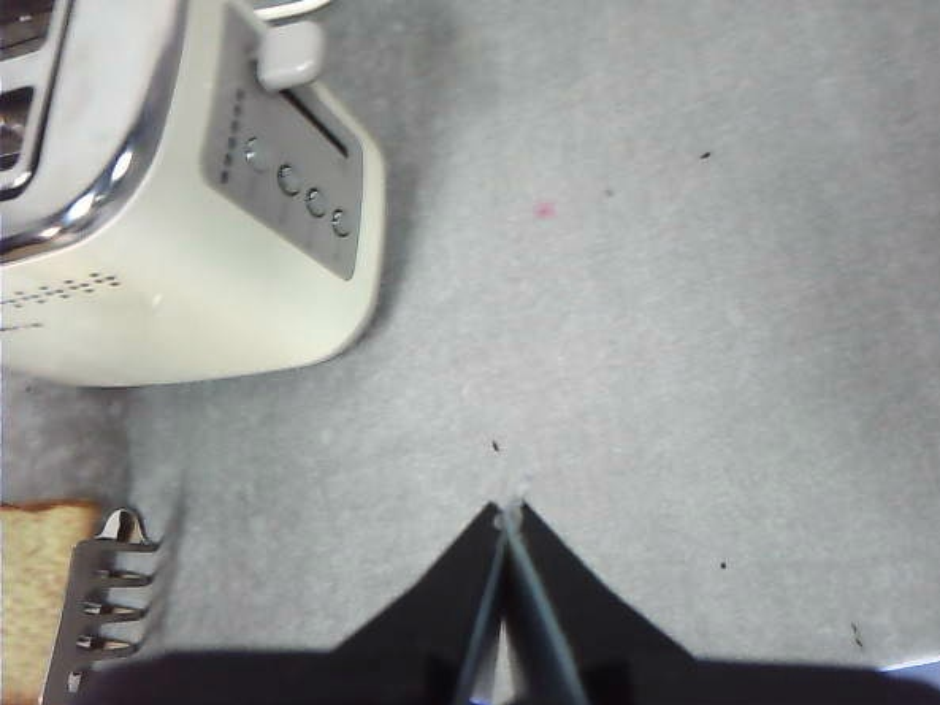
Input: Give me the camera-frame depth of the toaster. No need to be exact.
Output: Roughly 11in from the viewpoint.
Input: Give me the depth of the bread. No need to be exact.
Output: Roughly 16in from the viewpoint.
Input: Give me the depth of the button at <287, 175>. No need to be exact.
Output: Roughly 13in from the viewpoint.
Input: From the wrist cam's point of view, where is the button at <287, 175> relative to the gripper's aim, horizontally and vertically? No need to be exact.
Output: Translate 4in to the left and 2in up.
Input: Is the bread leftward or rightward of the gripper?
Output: It's left for the bread.
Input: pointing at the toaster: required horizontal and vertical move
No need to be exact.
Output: Needs 5in to the left and 2in up to point at the toaster.
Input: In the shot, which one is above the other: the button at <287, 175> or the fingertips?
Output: The button at <287, 175> appears above the fingertips in the shot.
